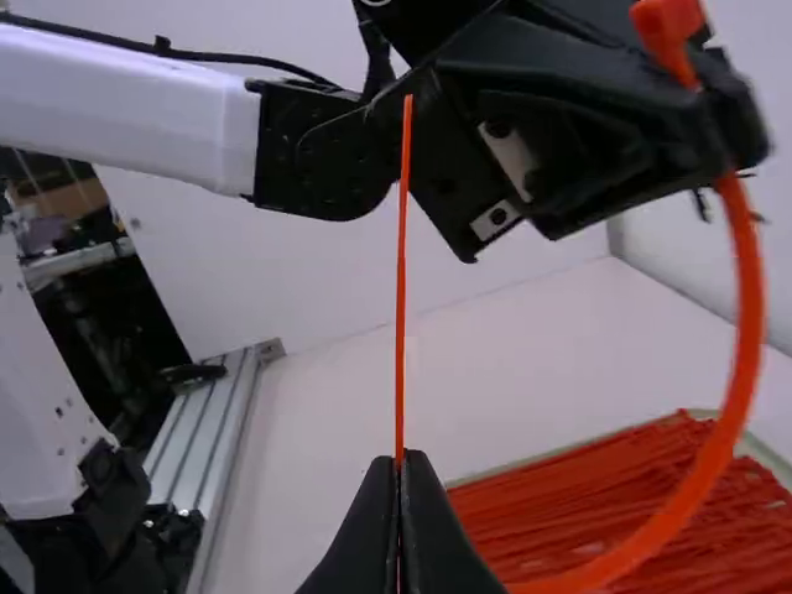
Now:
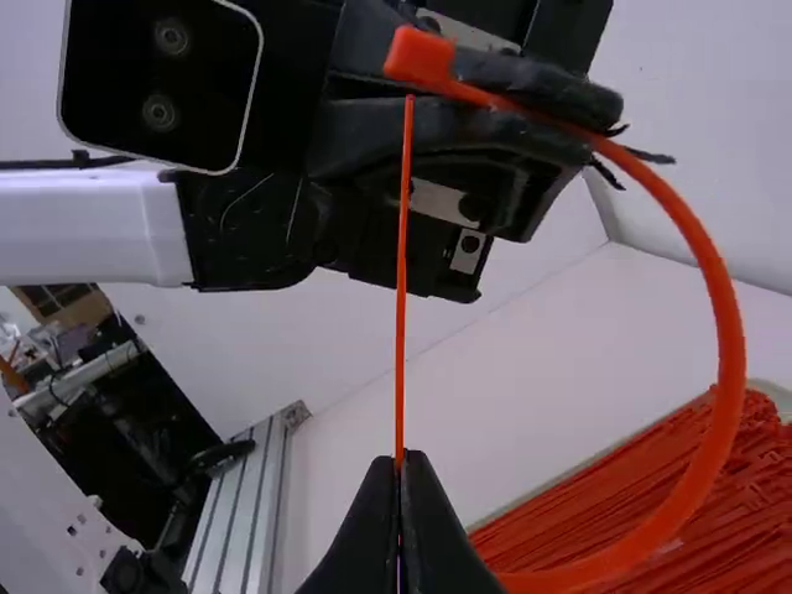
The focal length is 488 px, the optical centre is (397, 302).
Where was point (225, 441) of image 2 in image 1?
[196, 362]
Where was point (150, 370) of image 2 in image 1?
[129, 276]
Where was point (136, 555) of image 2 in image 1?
[112, 448]
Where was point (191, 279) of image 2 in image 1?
[250, 192]
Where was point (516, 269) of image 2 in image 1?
[517, 259]
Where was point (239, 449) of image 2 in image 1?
[209, 373]
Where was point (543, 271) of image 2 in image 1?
[541, 268]
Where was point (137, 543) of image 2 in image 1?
[114, 438]
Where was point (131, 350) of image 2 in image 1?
[109, 252]
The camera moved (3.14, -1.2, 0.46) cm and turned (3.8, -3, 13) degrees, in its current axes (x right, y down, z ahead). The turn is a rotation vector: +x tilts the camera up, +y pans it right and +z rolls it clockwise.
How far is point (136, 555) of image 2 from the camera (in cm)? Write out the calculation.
Same point in image 1: (112, 448)
Lens distortion: small
Without the rotation = (112, 448) rotated by (-3.8, 3, -13) degrees = (181, 537)
Disparity in x = 181 − 136 = 45 px
Pixels from centre = 181 − 397 = -216 px
Depth = (focal length × move right − pixels from centre × move ahead) / disparity = (488 × 3.14 − (-216) × 0.46) / 45 = (1532.32 − (-99.36)) / 45 = 1631.68 / 45 = 36.3 cm
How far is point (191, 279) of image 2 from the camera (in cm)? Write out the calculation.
Same point in image 1: (250, 192)
Lens distortion: small
Without the rotation = (250, 192) rotated by (-3.8, 3, -13) degrees = (262, 259)
Disparity in x = 262 − 191 = 71 px
Pixels from centre = 262 − 397 = -135 px
Depth = (focal length × move right − pixels from centre × move ahead) / disparity = (488 × 3.14 − (-135) × 0.46) / 71 = (1532.32 − (-62.1)) / 71 = 1594.42 / 71 = 22.5 cm
